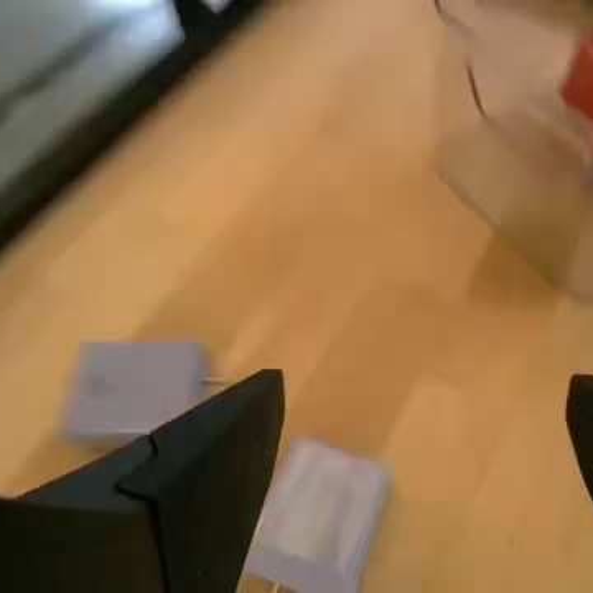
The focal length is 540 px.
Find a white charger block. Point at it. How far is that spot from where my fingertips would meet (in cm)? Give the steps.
Where the fingertips would meet: pixel (423, 395), depth ≈ 11.0 cm
White charger block: pixel (140, 378), depth ≈ 23.9 cm
Ahead = object depth − fingertip depth = 23.9 − 11.0 = 12.9 cm
Right of the fingertips ≈ -11.5 cm
Down from the fingertips ≈ 1.5 cm
Distance = √(ahead² + right² + down²) = √(12.9² + (-11.5)² + 1.5²) = 17.3 cm
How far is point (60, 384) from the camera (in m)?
0.26
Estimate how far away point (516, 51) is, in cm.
40.2
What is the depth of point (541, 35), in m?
0.41
